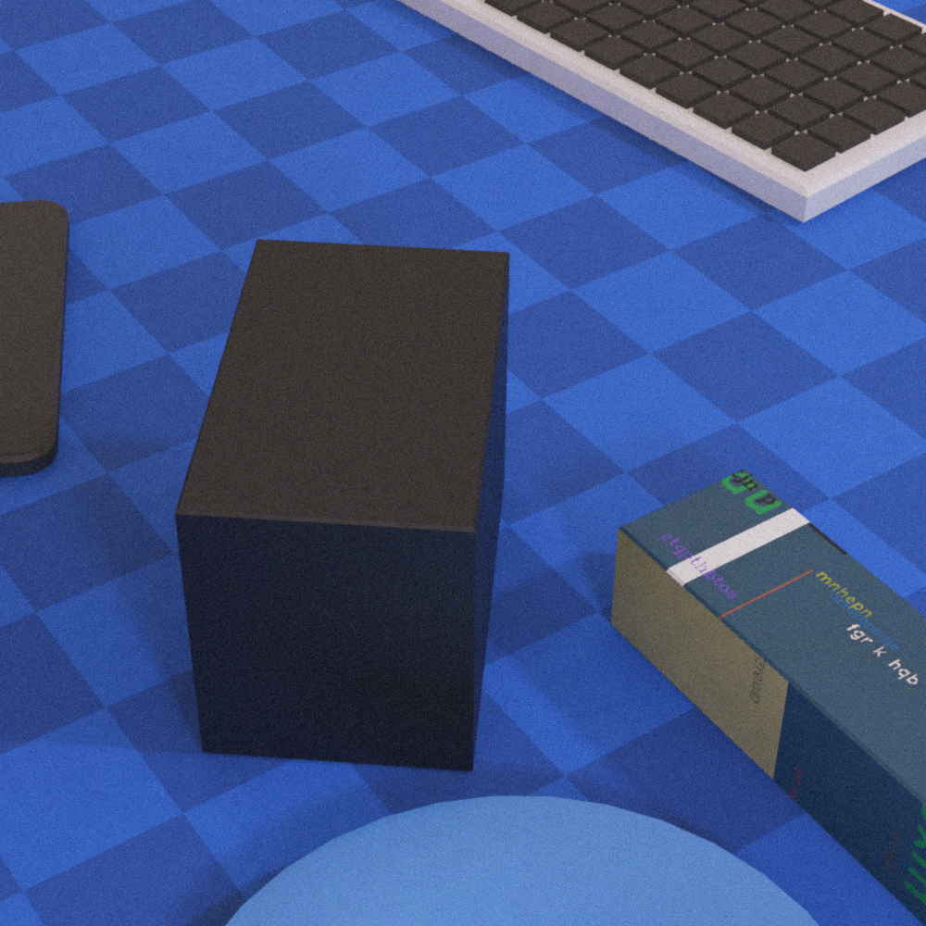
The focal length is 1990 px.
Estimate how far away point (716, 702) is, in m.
0.504
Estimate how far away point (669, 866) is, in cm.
45.8
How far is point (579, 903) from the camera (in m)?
0.455
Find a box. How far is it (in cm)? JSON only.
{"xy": [349, 506], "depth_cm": 45.1}
